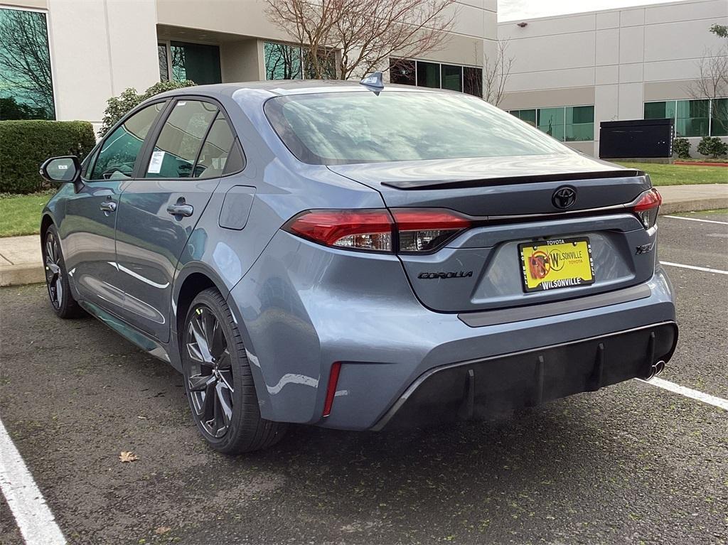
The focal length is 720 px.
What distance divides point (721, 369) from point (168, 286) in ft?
10.2

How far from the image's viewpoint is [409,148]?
9.95 feet

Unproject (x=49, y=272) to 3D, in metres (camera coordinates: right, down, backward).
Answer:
(-2.42, 0.00, -5.55)

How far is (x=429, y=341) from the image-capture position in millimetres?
2432

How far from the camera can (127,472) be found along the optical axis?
3020 millimetres

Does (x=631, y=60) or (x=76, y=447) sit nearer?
(x=76, y=447)

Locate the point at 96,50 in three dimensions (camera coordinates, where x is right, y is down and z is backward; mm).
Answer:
(-5269, -4367, -14242)

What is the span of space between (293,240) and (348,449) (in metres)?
1.10

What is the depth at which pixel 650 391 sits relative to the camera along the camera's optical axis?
3855 millimetres

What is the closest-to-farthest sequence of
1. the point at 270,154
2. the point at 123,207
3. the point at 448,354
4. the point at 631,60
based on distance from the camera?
the point at 448,354 < the point at 270,154 < the point at 123,207 < the point at 631,60

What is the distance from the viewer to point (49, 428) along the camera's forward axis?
11.4ft

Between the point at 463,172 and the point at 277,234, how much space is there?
2.37 ft

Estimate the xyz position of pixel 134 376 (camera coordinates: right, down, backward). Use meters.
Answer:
(-1.34, 0.61, -4.22)

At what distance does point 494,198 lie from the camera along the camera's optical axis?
254cm

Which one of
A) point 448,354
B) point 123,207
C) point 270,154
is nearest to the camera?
point 448,354

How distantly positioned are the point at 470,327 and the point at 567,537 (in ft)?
2.59

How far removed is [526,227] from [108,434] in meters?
2.17

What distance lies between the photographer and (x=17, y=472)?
119 inches

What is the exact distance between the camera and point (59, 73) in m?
13.8

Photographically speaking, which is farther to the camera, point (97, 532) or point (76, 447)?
point (76, 447)

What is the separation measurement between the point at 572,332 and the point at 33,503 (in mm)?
2139

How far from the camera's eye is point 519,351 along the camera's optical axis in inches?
100

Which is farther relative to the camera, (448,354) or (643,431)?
(643,431)
